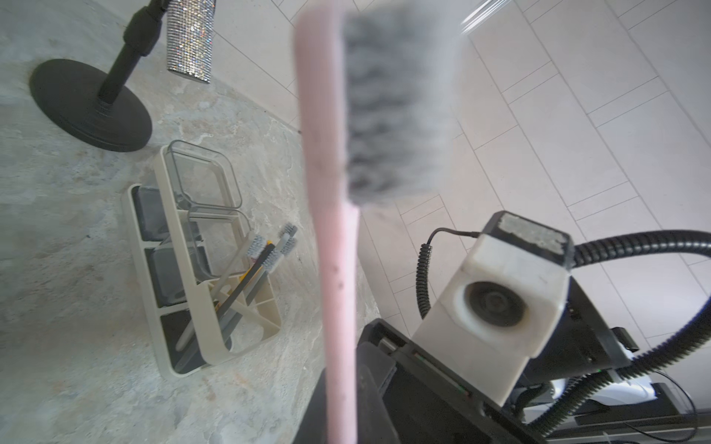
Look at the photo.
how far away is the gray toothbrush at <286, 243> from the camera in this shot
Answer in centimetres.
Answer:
about 23.1 cm
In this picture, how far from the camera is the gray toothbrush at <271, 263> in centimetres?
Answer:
about 21.5 cm
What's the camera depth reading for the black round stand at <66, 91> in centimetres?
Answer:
about 28.7 cm
